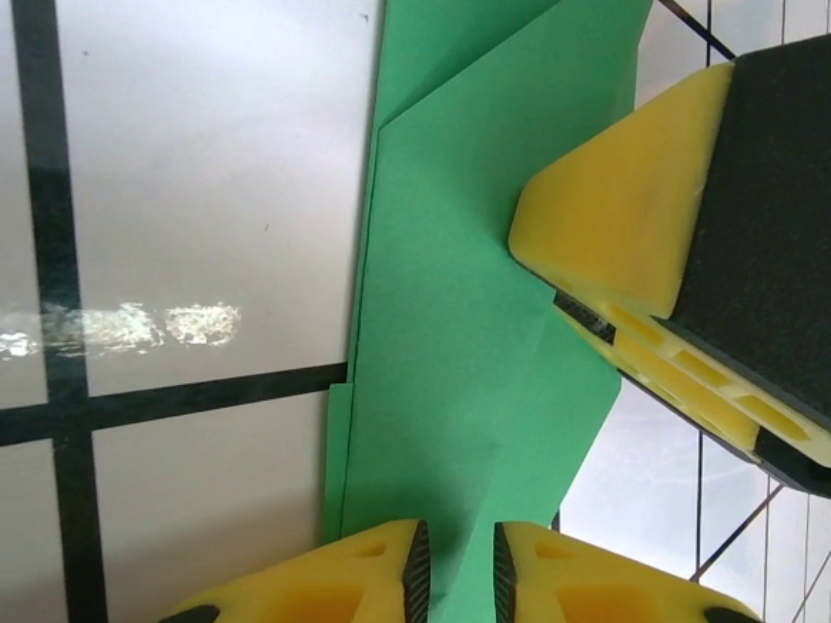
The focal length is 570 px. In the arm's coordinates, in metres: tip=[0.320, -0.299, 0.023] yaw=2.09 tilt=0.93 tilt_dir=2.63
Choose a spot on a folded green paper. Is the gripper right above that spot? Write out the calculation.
Folded green paper: pixel (449, 324)
Spot straight below the gripper: (412, 529)
Gap right in the image ≈ 0.007 m
Gap up in the image ≈ 0.038 m
Image right, in the arm's axes = (cos(yaw), sin(yaw)) = (cos(2.09), sin(2.09)) = (-0.496, 0.868)
Image up, in the arm's axes = (-sin(yaw), cos(yaw)) = (-0.868, -0.496)
Move = gap right × image right + gap up × image up = 0.007 × (-0.496, 0.868) + 0.038 × (-0.868, -0.496) = (-0.036, -0.013) m
New position = tip + move = (0.320, -0.299) + (-0.036, -0.013) = (0.284, -0.312) m
Distance to move = √((-0.036)² + (-0.013)²) = 0.038 m
Lined up (within 0.02 m)? 0.038 ≥ 0.02, so no
